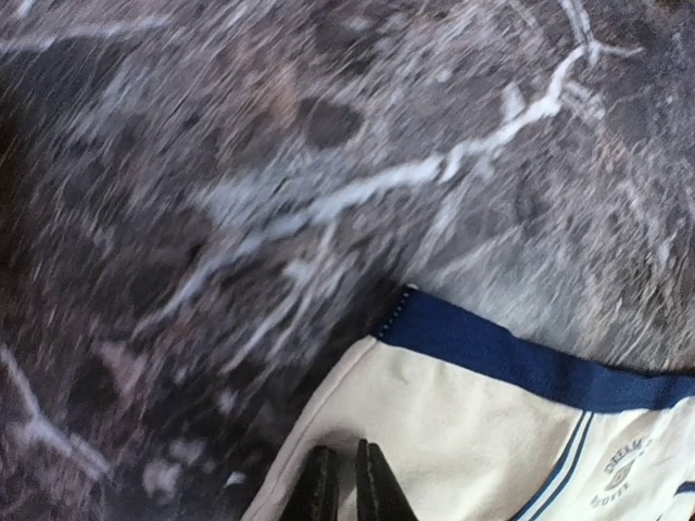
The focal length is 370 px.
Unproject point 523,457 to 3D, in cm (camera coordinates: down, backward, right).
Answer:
(6.5, -10.2, 6.2)

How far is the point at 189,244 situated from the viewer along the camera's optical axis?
8.8 cm

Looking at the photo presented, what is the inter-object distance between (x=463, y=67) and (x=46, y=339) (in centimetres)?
14.6

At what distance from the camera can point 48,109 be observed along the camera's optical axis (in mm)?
79

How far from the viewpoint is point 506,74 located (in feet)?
0.329

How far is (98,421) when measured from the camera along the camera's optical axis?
85mm

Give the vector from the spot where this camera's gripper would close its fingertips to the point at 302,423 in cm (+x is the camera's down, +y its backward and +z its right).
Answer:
(-1.1, -0.1, -1.2)

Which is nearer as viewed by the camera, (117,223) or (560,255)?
(117,223)

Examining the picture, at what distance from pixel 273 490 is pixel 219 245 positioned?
0.232 ft

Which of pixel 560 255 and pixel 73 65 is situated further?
pixel 560 255

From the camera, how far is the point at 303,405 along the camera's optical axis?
94mm

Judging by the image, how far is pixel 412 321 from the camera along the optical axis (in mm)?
95

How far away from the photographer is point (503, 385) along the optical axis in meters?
0.100

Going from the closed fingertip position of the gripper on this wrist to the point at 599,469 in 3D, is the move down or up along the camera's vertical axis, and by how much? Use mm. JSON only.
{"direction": "down", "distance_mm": 31}

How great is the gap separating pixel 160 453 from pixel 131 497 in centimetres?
2.3

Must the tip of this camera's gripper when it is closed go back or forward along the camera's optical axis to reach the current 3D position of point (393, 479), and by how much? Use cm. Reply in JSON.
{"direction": "back", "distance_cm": 2.1}

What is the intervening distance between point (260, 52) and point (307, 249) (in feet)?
0.181

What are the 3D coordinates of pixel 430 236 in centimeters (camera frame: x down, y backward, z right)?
(-0.7, -9.8, 2.5)

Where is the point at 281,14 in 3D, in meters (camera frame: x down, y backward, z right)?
(-0.070, -0.089, -0.016)

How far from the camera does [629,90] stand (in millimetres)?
111

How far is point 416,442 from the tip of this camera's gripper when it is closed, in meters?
0.020

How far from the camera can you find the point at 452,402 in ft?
0.316

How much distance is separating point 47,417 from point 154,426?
0.038 metres

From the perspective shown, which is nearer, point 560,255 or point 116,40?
point 116,40

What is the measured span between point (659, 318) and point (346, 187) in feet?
0.476
